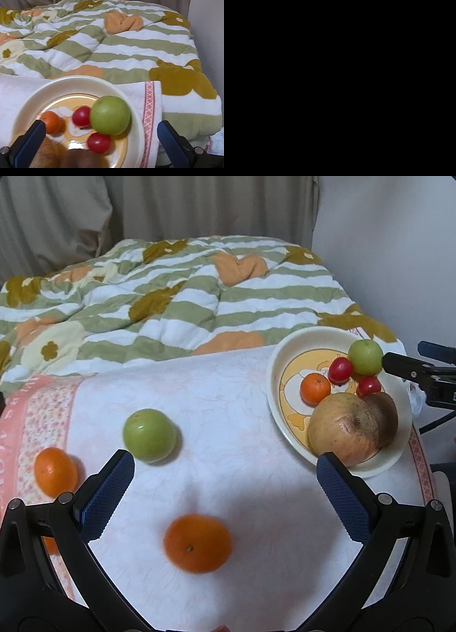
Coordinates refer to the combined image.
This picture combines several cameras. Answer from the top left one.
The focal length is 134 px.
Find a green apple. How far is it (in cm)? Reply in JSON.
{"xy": [110, 118], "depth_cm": 15.0}
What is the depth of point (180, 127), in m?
0.29
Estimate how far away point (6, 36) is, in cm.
76.6
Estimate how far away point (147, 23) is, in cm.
65.5
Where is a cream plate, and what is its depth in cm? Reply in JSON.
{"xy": [34, 101], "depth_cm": 21.0}
